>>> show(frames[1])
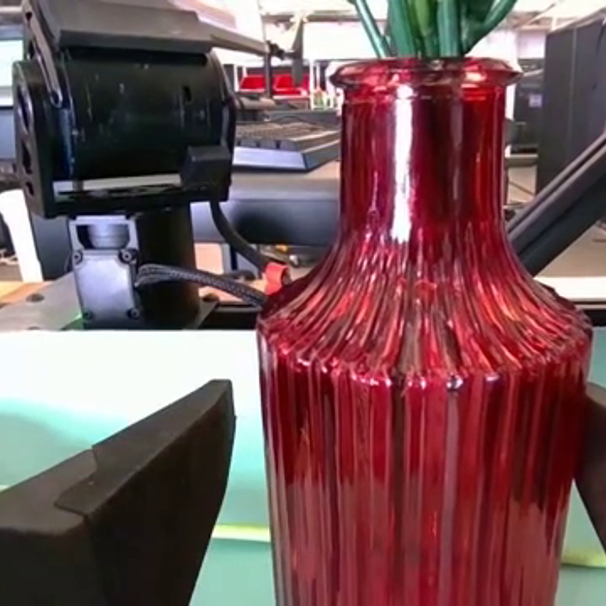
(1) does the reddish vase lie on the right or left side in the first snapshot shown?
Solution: right
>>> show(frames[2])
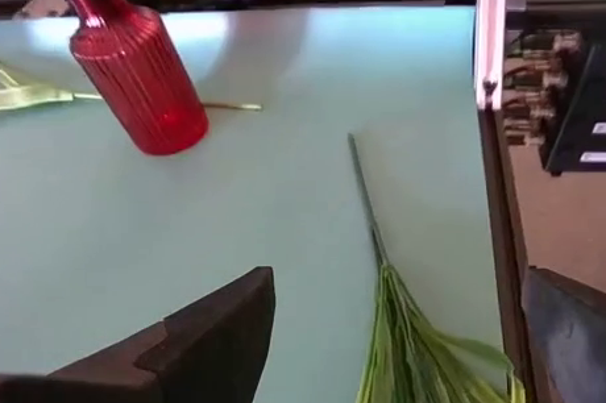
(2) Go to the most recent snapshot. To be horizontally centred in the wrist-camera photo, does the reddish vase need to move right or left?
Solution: right
